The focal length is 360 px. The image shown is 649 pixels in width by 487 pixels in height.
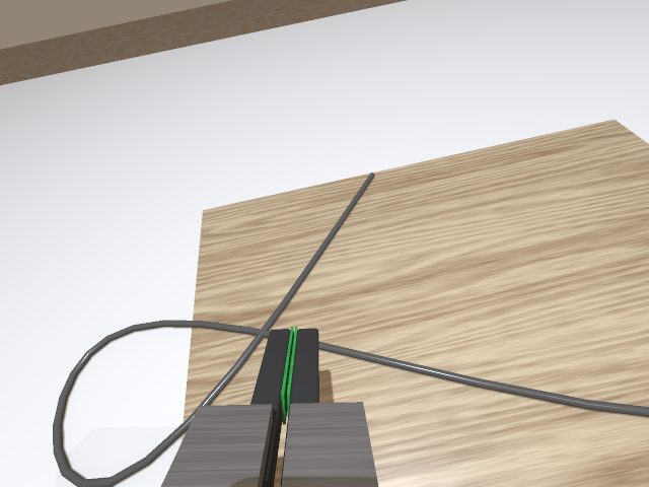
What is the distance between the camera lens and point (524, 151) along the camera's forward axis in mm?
269

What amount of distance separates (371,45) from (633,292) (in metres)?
0.375

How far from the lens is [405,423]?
16.2 centimetres

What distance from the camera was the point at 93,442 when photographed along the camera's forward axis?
176 mm

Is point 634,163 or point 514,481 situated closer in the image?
point 514,481

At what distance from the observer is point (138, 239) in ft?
0.878

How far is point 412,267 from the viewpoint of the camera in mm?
216

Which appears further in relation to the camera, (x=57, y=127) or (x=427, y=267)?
(x=57, y=127)

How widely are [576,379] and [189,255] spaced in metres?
0.230

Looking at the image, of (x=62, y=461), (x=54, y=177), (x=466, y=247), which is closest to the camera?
(x=62, y=461)

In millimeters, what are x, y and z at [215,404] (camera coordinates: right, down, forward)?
(-54, 79, 180)

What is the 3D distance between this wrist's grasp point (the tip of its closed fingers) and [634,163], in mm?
260

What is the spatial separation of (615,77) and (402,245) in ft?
0.869

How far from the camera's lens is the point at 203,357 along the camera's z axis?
19.7 cm

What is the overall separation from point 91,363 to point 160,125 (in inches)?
10.29

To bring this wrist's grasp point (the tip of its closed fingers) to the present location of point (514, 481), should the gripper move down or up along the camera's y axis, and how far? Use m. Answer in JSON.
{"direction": "down", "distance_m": 0.056}

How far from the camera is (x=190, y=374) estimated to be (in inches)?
7.55

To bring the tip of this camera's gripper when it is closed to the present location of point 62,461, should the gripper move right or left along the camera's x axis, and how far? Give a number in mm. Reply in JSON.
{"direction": "left", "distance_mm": 110}

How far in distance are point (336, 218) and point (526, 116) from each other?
0.610 ft

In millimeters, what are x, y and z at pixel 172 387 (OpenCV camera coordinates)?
(-79, 75, 189)

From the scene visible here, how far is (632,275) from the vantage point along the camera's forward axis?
192 millimetres

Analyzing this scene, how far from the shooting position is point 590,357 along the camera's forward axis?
0.169m

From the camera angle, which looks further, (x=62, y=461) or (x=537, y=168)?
(x=537, y=168)

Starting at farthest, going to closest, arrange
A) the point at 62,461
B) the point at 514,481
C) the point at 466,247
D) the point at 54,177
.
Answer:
the point at 54,177 > the point at 466,247 > the point at 62,461 > the point at 514,481

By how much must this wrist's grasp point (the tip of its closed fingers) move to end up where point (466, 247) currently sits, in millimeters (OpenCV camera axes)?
(98, -35, 78)

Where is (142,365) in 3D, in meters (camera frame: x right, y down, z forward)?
(-0.100, 0.067, 0.200)

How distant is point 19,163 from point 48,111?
115mm
